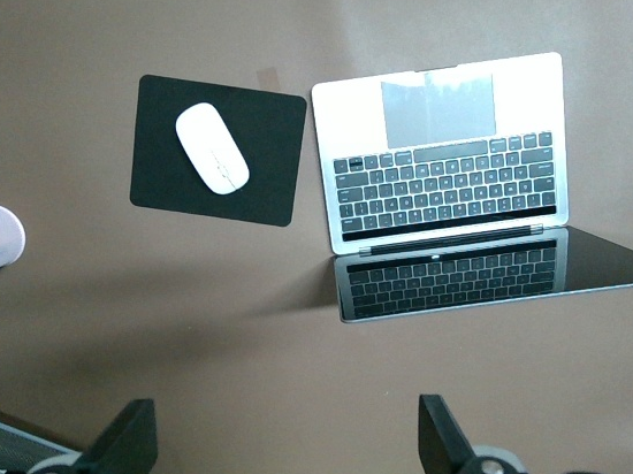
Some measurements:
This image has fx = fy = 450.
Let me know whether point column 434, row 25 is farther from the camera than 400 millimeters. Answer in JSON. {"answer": true}
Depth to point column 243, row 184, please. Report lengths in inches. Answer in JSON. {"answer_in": 21.6}
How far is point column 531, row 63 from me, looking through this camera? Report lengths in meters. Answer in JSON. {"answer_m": 0.532}
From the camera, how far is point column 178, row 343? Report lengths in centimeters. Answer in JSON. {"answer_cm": 59.3}
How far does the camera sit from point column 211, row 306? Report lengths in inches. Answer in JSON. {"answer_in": 23.0}
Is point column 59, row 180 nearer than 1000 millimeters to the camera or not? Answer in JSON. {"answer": true}
